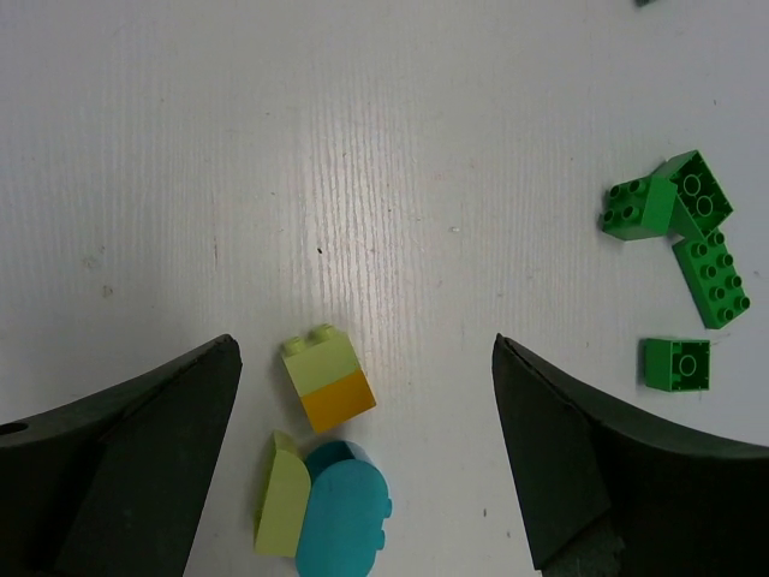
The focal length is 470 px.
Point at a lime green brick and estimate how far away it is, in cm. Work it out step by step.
Pixel: (319, 360)
Edge pixels: (289, 371), (350, 343)
Size in the image = sqrt((350 - 289)^2 + (371 - 343)^2) = 67 px
Actual size ≈ 3.1 cm
Distance = focal length * actual size / size in the image = 470 * 3.1 / 67 = 21.7 cm
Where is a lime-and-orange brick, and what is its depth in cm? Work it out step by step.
Pixel: (329, 381)
Edge pixels: (309, 335), (347, 419)
Size in the image = sqrt((347 - 309)^2 + (419 - 335)^2) = 92 px
Actual size ≈ 4.3 cm
Distance = focal length * actual size / size in the image = 470 * 4.3 / 92 = 22.0 cm
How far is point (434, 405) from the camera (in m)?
0.266
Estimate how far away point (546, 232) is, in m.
0.285
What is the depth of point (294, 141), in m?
0.244
